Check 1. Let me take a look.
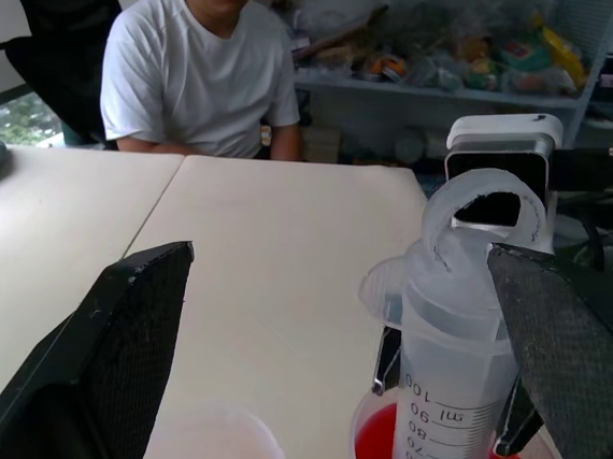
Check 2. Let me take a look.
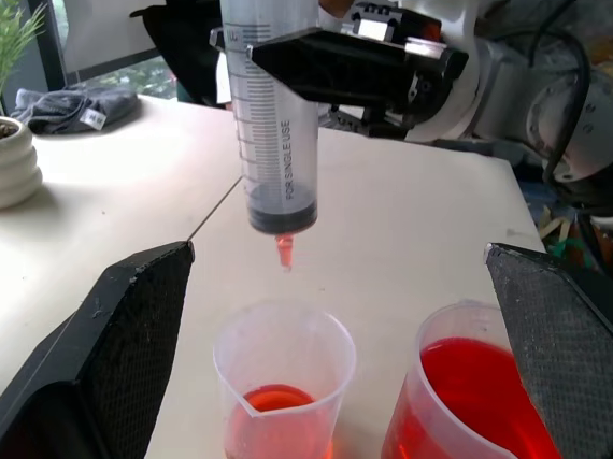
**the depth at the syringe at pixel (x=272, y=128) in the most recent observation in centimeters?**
20.1 cm.

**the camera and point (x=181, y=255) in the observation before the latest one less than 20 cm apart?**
Yes.

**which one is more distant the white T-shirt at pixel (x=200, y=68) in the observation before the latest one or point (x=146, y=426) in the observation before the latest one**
The white T-shirt at pixel (x=200, y=68) in the observation before the latest one.

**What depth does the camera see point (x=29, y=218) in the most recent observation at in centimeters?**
46.5 cm.

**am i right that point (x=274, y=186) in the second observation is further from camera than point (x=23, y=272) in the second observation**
No.

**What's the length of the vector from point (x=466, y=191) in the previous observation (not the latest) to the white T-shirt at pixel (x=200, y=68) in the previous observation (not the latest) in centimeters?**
94.1 cm.

